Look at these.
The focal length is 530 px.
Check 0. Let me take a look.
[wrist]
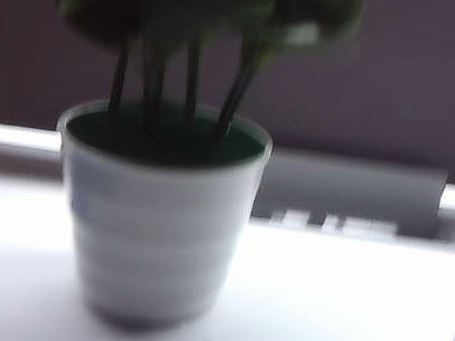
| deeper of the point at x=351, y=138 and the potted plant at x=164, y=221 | the point at x=351, y=138 |
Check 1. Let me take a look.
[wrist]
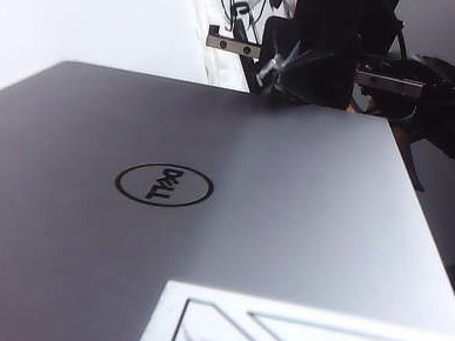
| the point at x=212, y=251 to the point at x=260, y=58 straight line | 25 centimeters |
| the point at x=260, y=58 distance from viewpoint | 39 centimeters |
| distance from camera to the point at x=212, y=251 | 16 centimeters |
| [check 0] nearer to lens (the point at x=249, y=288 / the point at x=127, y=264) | the point at x=127, y=264 |
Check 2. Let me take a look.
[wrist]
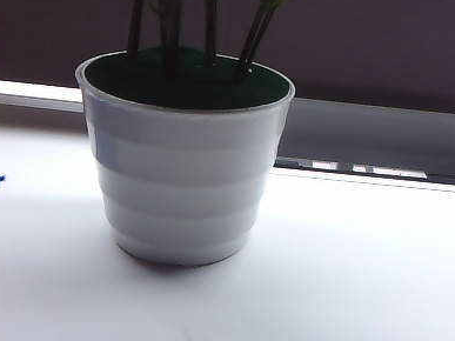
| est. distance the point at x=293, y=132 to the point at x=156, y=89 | 28 centimeters |
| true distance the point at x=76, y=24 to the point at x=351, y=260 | 46 centimeters |
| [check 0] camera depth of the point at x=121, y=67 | 41 centimeters |
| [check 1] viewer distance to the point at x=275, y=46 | 37 centimeters |
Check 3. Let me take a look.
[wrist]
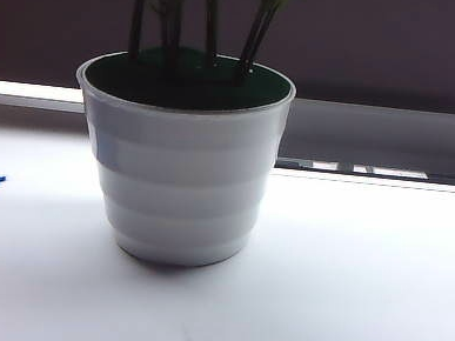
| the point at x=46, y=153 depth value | 59 centimeters |
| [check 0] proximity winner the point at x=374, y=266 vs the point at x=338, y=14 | the point at x=338, y=14 |
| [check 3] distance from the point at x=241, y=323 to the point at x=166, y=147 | 13 centimeters |
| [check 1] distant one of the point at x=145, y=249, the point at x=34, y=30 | the point at x=34, y=30 |
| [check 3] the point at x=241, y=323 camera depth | 36 centimeters |
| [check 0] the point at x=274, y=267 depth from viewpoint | 52 centimeters |
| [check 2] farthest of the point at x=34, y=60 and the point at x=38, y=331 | the point at x=34, y=60 |
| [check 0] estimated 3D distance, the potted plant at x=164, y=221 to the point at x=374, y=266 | 27 centimeters |
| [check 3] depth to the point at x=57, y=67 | 71 centimeters |
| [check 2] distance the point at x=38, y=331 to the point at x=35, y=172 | 23 centimeters |
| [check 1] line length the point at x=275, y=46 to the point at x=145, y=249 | 24 centimeters |
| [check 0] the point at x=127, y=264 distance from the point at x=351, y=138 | 41 centimeters |
